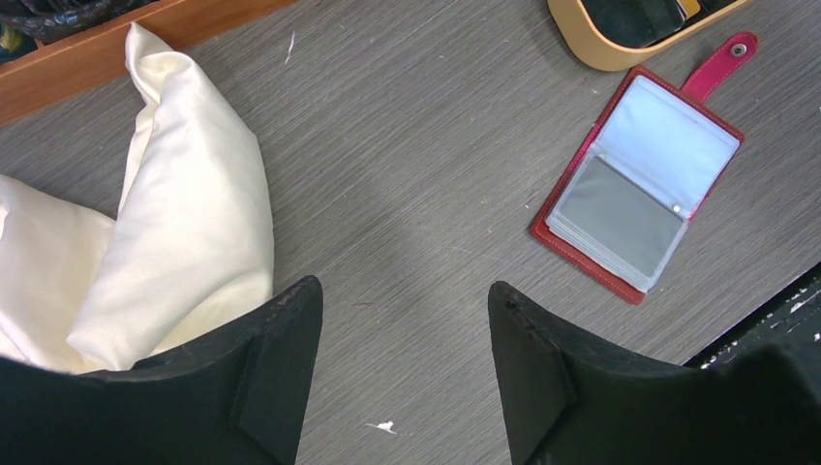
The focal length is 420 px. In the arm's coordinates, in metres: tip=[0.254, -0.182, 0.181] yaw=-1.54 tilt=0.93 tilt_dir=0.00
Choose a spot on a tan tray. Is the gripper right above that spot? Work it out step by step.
Tan tray: pixel (73, 65)
Spot straight below the gripper: (396, 271)
Error right in the image ≈ -0.214 m
Error up in the image ≈ 0.135 m
Image right, in the arm's axes = (cos(yaw), sin(yaw)) = (cos(-1.54), sin(-1.54)) = (0.031, -1.000)
Image up, in the arm's axes = (-sin(yaw), cos(yaw)) = (1.000, 0.031)
Move = error right · image right + error up · image up = -0.214 · (0.031, -1.000) + 0.135 · (1.000, 0.031) = (0.128, 0.218) m
Goal = tip + move = (0.254, -0.182) + (0.128, 0.218) = (0.382, 0.036) m
Length of the move = √(0.128² + 0.218²) = 0.253 m
Lined up (within 0.02 m)? 0.253 ≥ 0.02, so no
